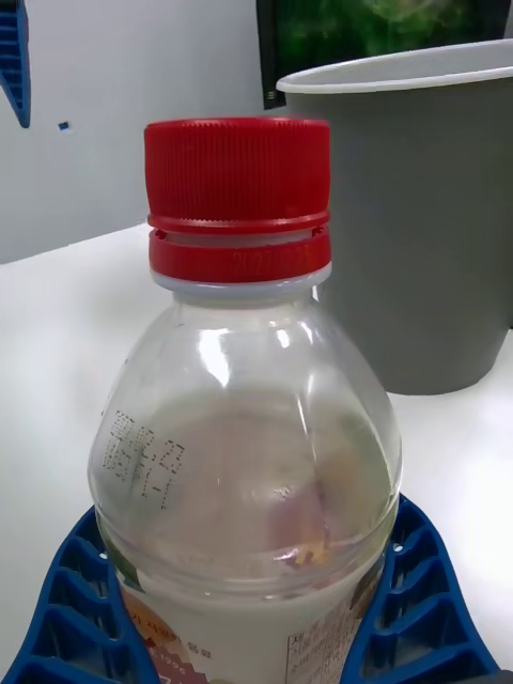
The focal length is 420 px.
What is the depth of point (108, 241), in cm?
75.0
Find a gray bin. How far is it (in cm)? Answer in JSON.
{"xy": [421, 227], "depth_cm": 25.2}
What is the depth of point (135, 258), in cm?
66.7
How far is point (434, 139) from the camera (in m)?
0.217
